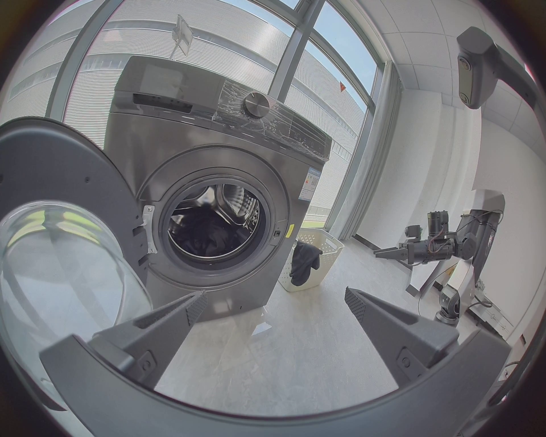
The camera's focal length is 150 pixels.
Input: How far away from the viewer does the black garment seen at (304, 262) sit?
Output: 0.704 m
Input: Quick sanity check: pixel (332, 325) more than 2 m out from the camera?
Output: No
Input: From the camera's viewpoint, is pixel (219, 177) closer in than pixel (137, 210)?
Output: No
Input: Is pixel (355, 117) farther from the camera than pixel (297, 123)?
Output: Yes
